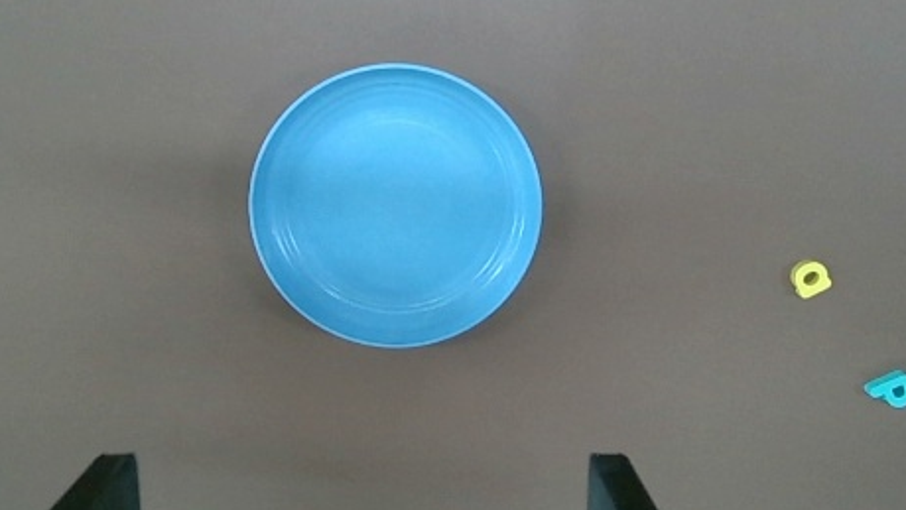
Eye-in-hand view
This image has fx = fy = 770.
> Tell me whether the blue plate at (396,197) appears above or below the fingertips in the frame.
Above
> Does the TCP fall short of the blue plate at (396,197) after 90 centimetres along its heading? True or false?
False
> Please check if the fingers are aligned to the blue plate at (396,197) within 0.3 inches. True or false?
False
